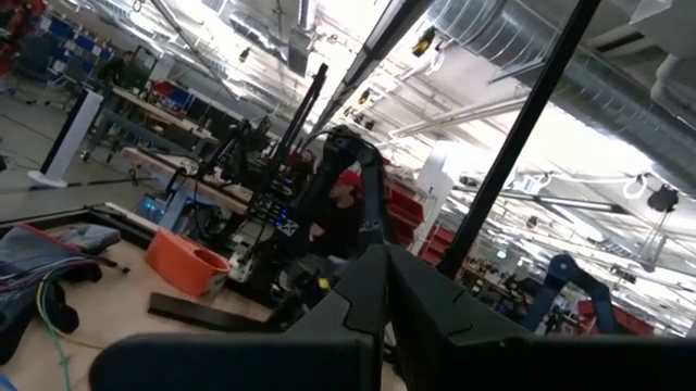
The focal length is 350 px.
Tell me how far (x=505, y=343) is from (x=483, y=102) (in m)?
3.62

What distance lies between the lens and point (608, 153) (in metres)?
3.12

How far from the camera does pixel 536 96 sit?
0.73 m

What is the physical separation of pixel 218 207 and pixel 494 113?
2400 millimetres

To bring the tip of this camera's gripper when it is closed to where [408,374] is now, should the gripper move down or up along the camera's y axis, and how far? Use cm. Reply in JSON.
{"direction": "down", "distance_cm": 2.1}

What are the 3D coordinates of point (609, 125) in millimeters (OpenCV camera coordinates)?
(1719, -483, 2310)

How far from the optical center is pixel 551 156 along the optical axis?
3.73 m

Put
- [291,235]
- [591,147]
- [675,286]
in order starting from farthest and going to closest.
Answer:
[675,286], [591,147], [291,235]

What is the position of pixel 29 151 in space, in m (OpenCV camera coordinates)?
(-2.534, -0.369, 2.754)

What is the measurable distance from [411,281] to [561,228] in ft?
17.03

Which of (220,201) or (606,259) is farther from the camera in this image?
(606,259)

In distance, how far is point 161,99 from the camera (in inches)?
156.87

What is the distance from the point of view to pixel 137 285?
54.5 cm

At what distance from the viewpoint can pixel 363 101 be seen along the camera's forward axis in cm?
441.6

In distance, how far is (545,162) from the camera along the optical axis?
12.892 ft

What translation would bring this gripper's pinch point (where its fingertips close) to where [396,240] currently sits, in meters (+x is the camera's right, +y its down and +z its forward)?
(0.074, 0.059, 0.538)

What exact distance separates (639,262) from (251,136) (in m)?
4.51

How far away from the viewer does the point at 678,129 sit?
7.329 ft

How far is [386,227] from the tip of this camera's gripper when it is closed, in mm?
530

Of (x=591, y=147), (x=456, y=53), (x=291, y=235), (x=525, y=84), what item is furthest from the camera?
(x=591, y=147)

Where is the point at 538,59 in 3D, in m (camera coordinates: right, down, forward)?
(1.172, -0.866, 2.171)

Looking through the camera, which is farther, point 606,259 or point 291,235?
point 606,259

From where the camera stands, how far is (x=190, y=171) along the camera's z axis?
6.143 feet

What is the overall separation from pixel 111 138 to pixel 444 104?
10.742 ft

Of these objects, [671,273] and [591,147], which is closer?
[591,147]

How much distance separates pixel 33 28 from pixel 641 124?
5622 mm

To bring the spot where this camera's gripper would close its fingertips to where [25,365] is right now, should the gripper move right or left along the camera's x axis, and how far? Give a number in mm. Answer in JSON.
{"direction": "left", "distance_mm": 311}
